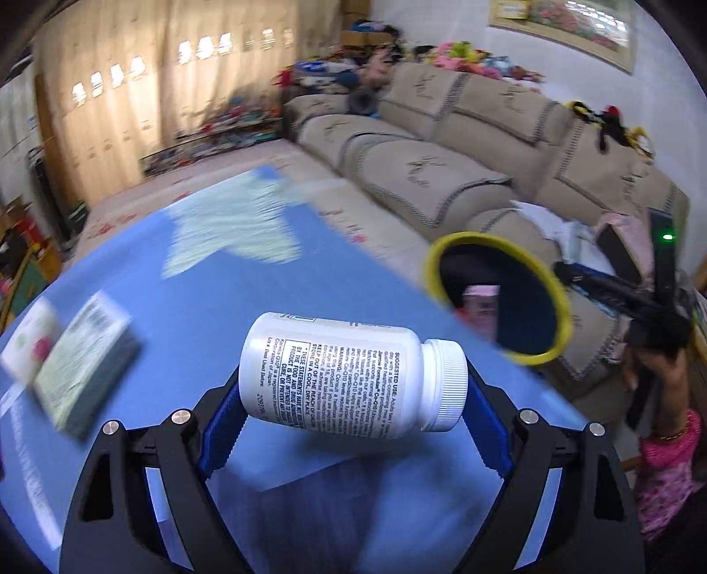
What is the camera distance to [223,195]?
30.1 cm

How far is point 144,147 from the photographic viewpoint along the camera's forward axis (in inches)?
66.17

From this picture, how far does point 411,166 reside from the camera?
1086 mm

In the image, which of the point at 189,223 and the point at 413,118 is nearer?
the point at 189,223

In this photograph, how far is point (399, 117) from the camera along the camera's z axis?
1.629 m

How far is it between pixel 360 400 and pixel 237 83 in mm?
2817

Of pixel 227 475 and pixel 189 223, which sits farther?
pixel 189 223

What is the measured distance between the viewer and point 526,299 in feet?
1.277

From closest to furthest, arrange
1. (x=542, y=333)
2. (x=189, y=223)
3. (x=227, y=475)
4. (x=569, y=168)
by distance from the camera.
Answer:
(x=227, y=475)
(x=189, y=223)
(x=542, y=333)
(x=569, y=168)

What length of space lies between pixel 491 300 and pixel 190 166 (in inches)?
87.46

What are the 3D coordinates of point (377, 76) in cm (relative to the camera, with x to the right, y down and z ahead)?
(20.7, -172.1, 167.5)

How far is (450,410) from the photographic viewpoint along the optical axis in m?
0.085

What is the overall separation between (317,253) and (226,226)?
0.373 feet

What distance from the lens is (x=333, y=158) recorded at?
148.6 cm

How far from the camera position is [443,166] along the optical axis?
41.35 inches

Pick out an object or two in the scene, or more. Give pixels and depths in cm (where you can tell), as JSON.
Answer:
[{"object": "pale green carton", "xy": [84, 367]}, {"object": "white cup", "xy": [31, 349]}, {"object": "white pill bottle", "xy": [349, 375], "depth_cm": 8.4}, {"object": "yellow-rimmed bin", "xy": [534, 305], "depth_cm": 37.1}, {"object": "beige sofa", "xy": [464, 177], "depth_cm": 99.6}, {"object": "blue tablecloth", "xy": [221, 292], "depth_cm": 22.5}]

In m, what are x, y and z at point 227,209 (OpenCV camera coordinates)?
(-0.149, -0.097, 0.292)

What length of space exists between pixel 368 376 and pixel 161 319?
0.683 ft
